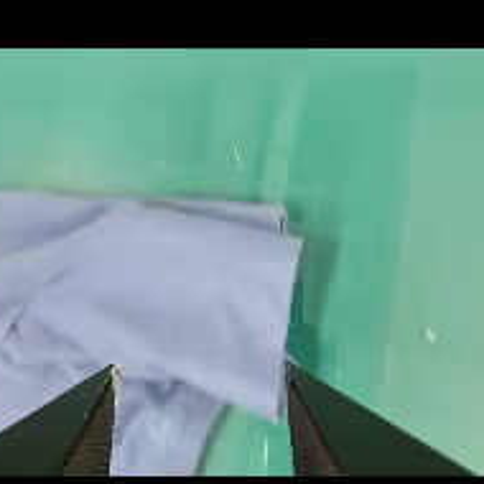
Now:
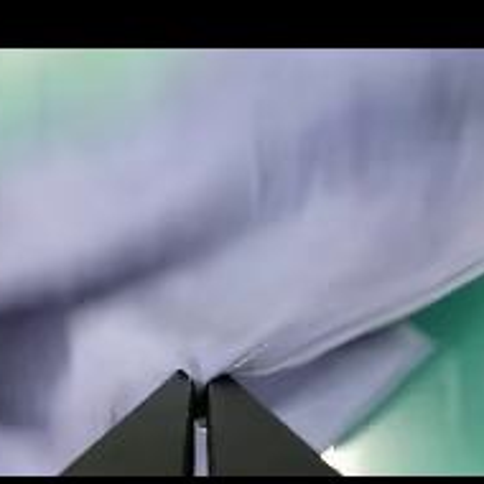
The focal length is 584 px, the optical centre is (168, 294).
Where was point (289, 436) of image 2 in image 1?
on the gripper
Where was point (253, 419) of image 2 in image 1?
on the gripper
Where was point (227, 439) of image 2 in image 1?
on the gripper
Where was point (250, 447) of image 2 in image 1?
on the gripper
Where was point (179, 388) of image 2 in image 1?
on the gripper
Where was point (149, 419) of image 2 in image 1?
on the gripper
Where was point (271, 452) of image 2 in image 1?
on the gripper
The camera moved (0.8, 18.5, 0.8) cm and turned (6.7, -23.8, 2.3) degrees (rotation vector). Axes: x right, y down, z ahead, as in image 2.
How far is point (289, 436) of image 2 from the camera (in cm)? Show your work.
In image 1: it moves with the camera, so can't triangulate
Depth ≈ 12.0 cm
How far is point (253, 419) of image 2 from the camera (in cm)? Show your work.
In image 1: it moves with the camera, so can't triangulate
Depth ≈ 12.8 cm
